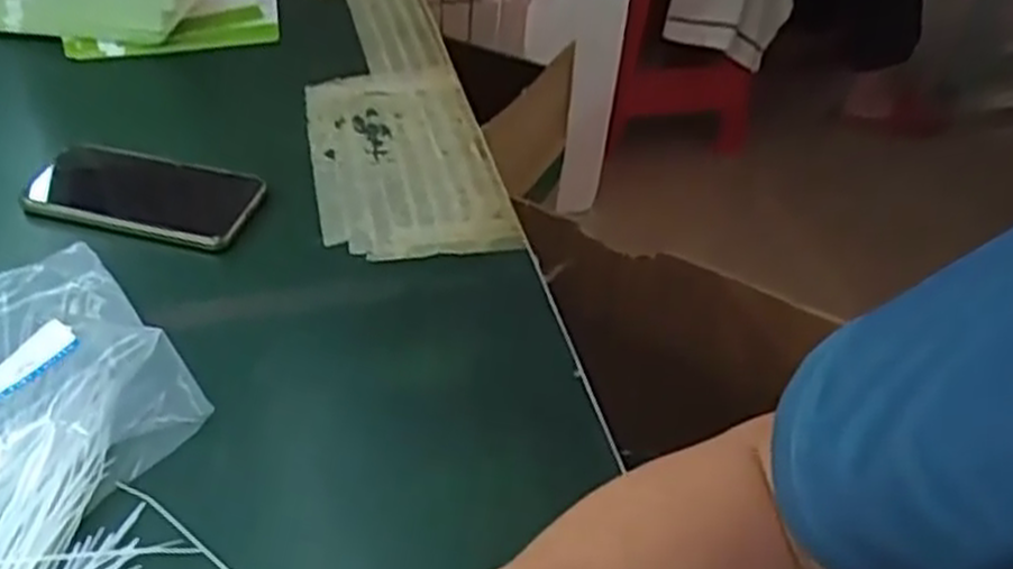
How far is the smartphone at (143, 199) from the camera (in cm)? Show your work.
Opposite edges: (33, 177), (249, 218)
Real size across the line of sight ≈ 15.5 cm
Apparent size = √((249 - 33)² + (218 - 177)²) = 220 px
Focal length ≈ 890 px
Depth = focal length × real size / apparent size = 890 × 15.5 / 220 = 62.7 cm
